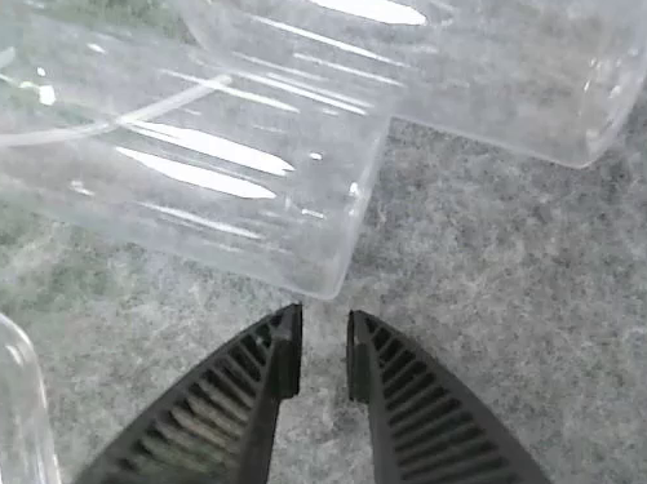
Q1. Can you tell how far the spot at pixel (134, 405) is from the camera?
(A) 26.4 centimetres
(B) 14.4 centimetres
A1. (B)

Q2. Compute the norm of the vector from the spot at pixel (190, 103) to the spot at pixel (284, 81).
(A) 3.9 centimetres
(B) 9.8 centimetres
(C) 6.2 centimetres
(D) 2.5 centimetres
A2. (D)

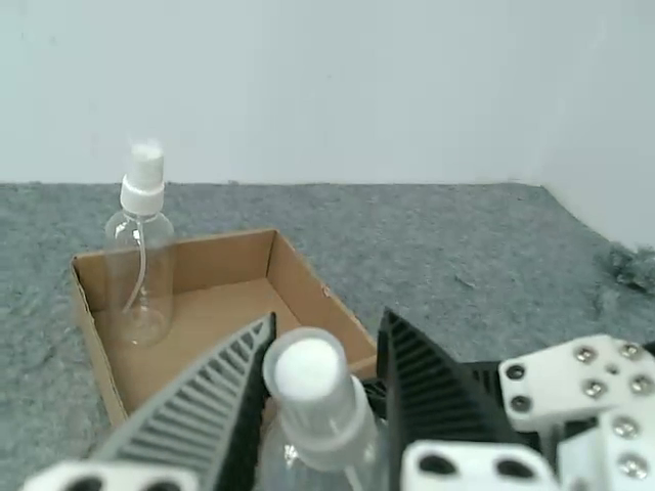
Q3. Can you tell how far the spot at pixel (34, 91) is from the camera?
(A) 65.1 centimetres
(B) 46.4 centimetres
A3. (B)

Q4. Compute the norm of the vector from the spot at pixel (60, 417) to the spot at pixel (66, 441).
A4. 1.9 centimetres

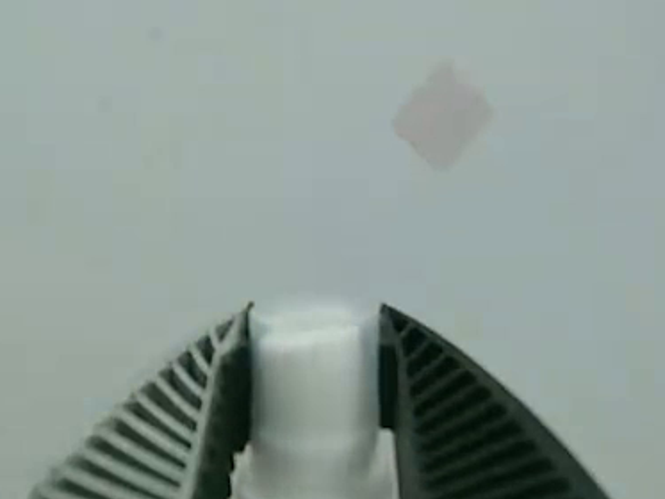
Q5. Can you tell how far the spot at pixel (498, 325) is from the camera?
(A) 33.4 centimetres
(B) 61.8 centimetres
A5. (B)

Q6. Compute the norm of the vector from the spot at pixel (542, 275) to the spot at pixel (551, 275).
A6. 0.8 centimetres

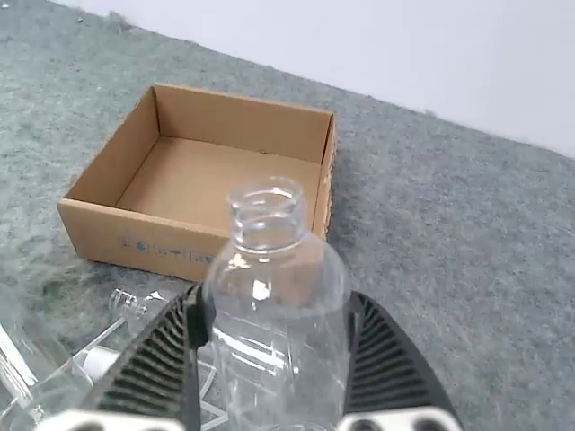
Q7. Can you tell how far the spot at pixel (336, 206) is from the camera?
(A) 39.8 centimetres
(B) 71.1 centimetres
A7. (A)

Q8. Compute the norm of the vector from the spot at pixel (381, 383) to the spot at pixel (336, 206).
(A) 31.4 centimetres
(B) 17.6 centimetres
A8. (A)

